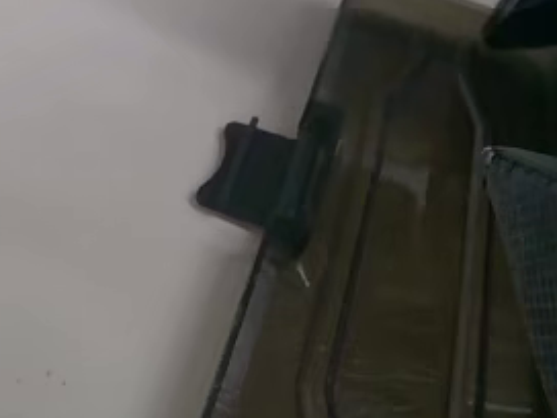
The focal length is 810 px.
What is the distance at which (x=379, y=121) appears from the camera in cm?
24.4

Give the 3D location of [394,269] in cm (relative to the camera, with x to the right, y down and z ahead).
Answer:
(2.8, 1.4, 21.0)

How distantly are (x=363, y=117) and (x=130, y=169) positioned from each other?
0.072 meters

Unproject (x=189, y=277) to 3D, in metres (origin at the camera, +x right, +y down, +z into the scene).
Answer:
(-0.022, 0.017, 0.200)

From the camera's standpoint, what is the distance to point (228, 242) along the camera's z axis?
210 mm

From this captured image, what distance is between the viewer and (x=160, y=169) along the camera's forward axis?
21.9 cm

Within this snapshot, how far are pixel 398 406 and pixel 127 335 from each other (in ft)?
0.197

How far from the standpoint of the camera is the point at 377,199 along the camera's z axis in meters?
0.224

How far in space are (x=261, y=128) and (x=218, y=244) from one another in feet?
0.152

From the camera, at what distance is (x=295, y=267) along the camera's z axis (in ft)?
0.663

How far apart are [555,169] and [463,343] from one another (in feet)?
0.371

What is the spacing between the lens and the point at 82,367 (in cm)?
17.6

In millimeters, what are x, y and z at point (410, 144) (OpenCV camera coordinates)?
(37, -19, 242)

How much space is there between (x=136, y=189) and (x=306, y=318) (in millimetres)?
55

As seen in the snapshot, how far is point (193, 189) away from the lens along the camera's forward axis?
218mm

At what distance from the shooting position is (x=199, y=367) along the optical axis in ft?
0.608

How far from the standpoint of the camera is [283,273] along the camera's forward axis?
200 millimetres
